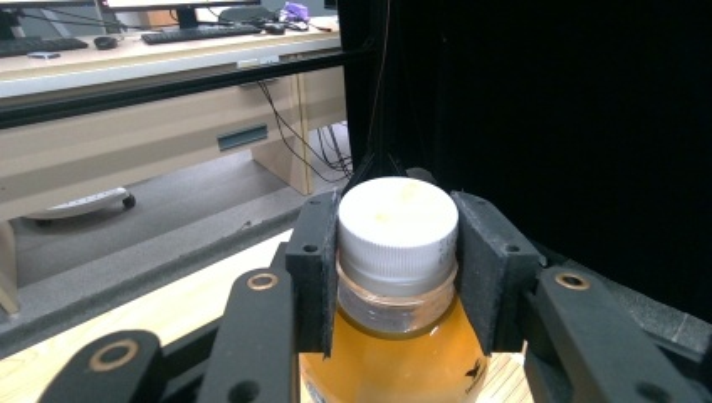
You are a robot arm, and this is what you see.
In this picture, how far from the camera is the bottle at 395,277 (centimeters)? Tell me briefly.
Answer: The camera sees the bottle at 395,277 at a depth of 7.7 centimeters.
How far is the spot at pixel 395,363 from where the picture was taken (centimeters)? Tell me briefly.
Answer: Relative to the camera, the spot at pixel 395,363 sits at a depth of 8.0 centimeters.
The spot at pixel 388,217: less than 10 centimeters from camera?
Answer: yes
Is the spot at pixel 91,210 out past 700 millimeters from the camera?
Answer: yes
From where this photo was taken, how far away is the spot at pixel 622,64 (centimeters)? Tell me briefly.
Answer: In camera coordinates, the spot at pixel 622,64 has a depth of 96.5 centimeters.
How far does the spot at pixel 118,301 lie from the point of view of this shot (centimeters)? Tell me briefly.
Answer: The range from the camera to the spot at pixel 118,301 is 125.4 centimeters.
